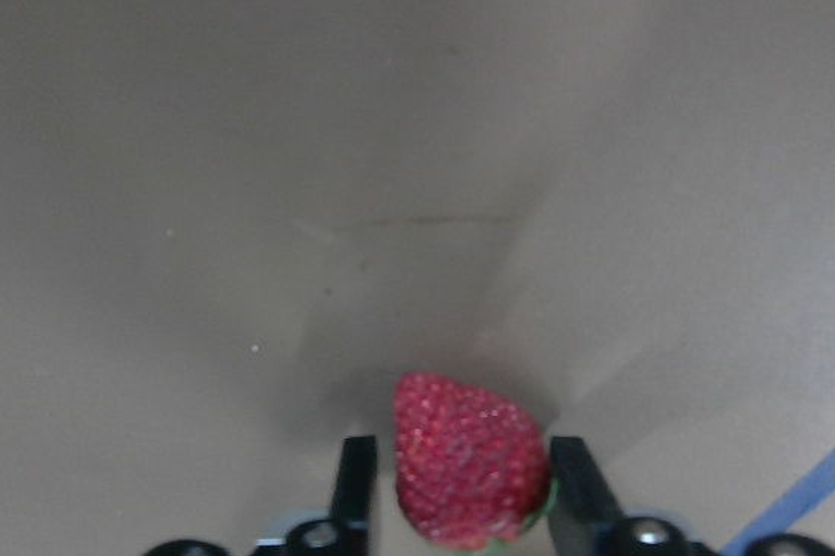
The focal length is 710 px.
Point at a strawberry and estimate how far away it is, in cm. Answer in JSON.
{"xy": [472, 458], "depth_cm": 13.4}
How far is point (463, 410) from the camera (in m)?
0.138
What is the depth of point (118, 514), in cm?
17.3
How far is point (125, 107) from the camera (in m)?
0.111
